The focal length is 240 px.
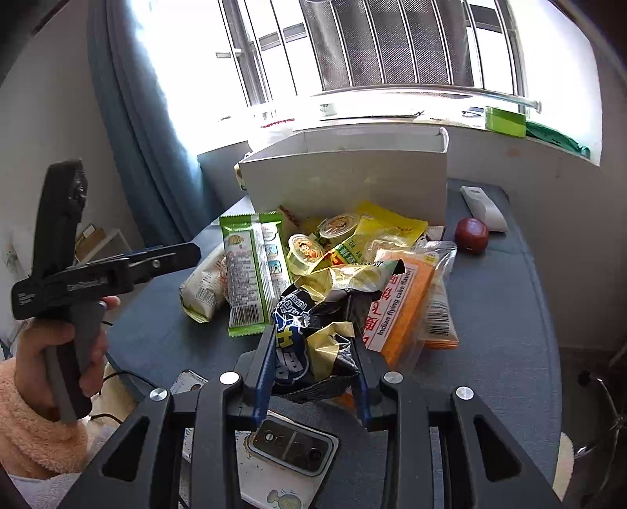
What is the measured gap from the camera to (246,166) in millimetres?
328

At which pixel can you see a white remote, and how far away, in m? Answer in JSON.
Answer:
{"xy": [484, 204], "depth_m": 0.279}

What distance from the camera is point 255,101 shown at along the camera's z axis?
962 mm

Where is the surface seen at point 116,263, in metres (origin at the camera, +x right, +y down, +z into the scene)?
(-0.121, -0.005, 0.116)

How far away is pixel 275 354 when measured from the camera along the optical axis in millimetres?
100

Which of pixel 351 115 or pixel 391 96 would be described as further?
pixel 391 96

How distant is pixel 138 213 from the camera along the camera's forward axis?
74.8 centimetres

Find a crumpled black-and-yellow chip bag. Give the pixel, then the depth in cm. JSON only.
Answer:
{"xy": [314, 333], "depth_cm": 10.2}

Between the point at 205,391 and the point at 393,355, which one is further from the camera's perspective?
the point at 393,355

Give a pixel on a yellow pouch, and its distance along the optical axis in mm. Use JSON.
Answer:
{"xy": [384, 231], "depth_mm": 229}

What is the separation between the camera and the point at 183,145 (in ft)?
1.92

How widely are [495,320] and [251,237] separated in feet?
0.89

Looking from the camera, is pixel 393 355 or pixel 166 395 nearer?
pixel 166 395

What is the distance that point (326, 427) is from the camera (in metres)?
0.15

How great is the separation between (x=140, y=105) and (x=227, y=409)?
30.91 inches

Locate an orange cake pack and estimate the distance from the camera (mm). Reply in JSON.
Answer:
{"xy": [408, 305], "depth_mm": 158}

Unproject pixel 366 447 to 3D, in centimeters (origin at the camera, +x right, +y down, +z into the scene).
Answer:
(4.0, 12.2, 13.0)

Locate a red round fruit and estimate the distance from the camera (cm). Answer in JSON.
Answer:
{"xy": [472, 235], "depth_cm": 24.0}

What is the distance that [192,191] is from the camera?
0.66 m

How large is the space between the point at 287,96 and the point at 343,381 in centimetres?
111.3

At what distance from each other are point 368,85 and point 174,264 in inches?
36.75

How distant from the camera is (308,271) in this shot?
24.5 centimetres

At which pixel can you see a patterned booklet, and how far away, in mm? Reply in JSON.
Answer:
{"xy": [294, 443], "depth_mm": 136}
